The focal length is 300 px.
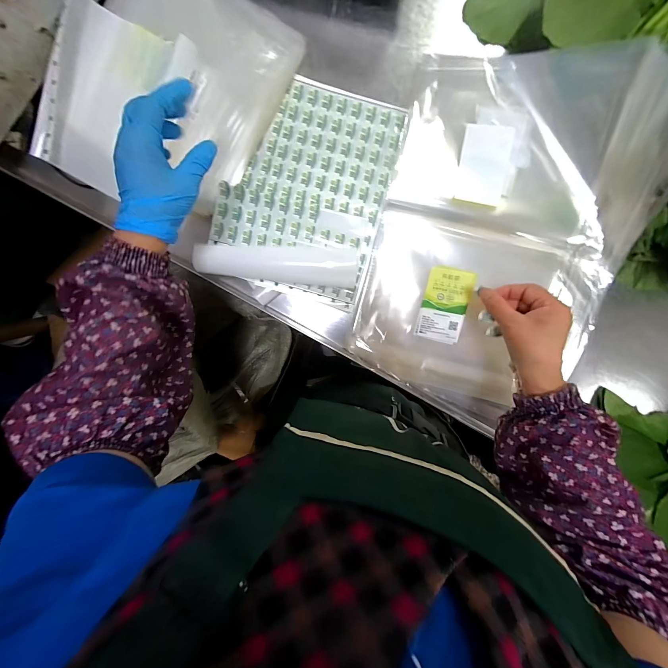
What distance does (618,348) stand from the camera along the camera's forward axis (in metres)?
0.438

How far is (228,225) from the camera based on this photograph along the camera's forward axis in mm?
411

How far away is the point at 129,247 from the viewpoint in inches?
10.66

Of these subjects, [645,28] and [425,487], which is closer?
[425,487]

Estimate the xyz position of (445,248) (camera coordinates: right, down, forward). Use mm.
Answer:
(156, -120, 416)

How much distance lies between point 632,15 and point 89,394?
75.6 centimetres

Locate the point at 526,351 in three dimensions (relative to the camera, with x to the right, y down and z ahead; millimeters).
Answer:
(207, 19, 318)

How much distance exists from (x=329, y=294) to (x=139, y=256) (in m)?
0.227

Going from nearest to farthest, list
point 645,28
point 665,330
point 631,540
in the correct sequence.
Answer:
point 631,540
point 645,28
point 665,330

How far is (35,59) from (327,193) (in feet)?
1.398

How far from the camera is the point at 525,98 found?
37.6 centimetres

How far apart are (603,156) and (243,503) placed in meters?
0.517

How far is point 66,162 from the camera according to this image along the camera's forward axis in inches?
17.07

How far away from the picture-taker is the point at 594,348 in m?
0.432

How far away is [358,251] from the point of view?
1.354 ft

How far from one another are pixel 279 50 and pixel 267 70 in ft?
0.104

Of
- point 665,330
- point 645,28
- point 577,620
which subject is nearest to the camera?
point 577,620

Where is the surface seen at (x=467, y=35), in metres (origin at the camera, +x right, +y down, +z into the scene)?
(0.179, -0.399, 0.396)

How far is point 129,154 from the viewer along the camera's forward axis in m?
0.266

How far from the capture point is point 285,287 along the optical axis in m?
0.418

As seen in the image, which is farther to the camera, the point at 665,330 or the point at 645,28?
the point at 665,330

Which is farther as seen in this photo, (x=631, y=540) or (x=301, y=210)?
(x=301, y=210)

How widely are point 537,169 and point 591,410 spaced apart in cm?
30.3
